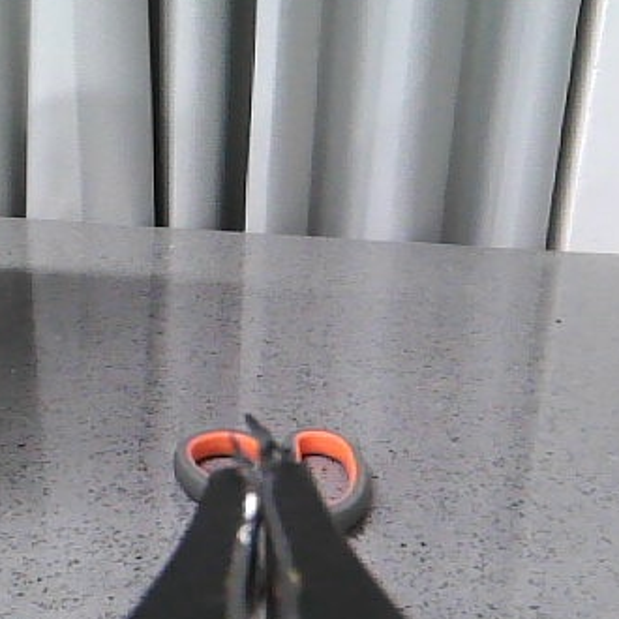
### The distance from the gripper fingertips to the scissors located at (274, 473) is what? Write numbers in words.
One centimetre.

